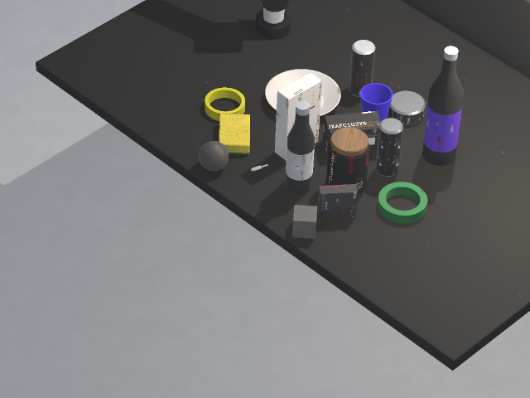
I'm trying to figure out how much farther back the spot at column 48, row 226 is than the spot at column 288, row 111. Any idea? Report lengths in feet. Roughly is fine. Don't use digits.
Three feet.
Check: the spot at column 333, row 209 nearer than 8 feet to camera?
No.
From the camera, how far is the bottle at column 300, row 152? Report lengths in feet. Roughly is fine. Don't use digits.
Fifteen feet.
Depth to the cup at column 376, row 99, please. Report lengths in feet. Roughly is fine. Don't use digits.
Fifteen feet.
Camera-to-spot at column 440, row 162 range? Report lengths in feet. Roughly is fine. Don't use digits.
Fifteen feet.
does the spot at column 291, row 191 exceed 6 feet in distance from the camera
Yes.
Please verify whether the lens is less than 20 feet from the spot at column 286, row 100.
Yes.
